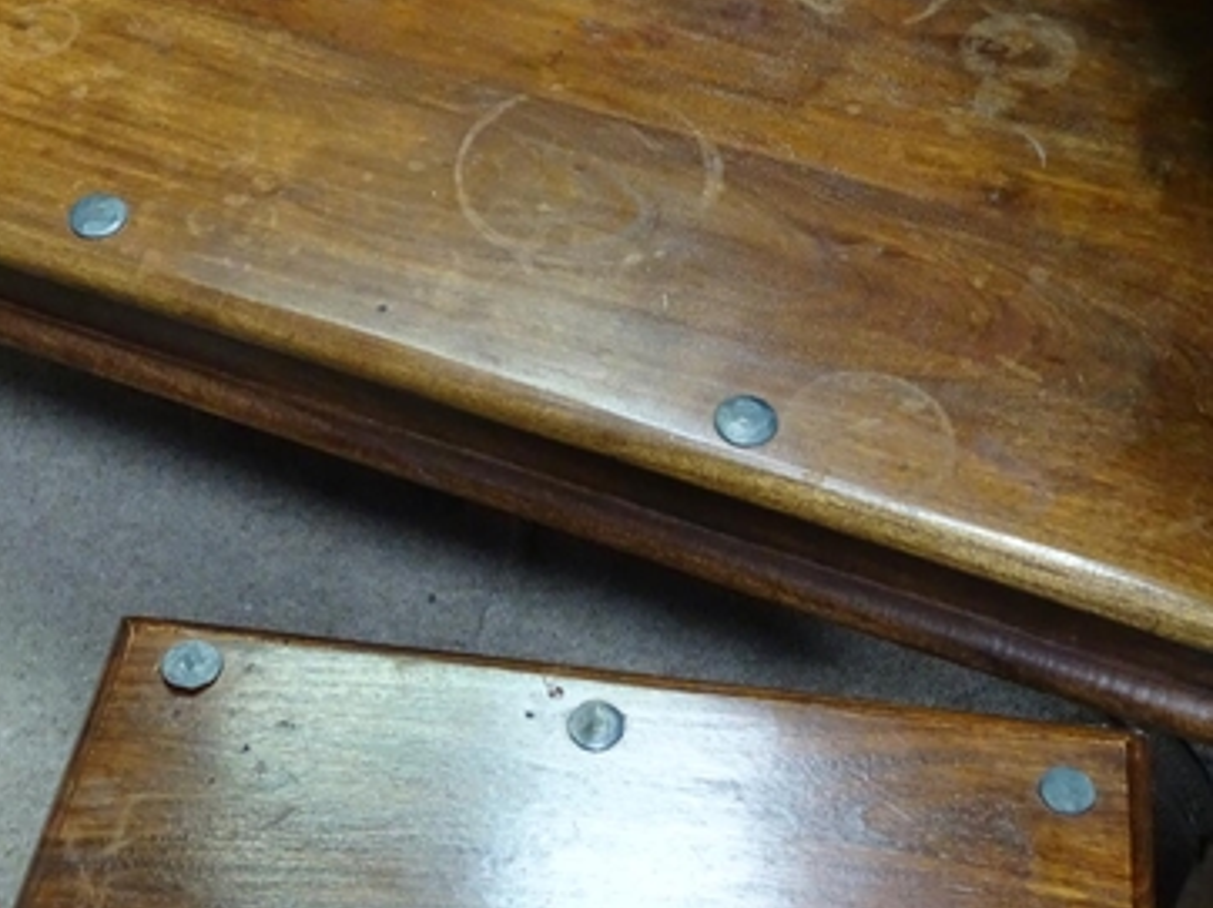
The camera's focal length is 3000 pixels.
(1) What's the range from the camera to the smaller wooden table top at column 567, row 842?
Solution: Roughly 136.3 cm.
